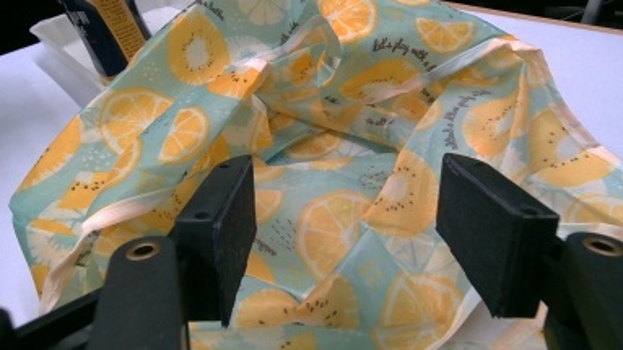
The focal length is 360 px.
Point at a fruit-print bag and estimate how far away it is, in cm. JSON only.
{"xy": [363, 122], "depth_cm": 22.4}
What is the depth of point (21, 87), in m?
0.414
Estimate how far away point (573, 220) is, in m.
0.145
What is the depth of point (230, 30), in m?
0.209
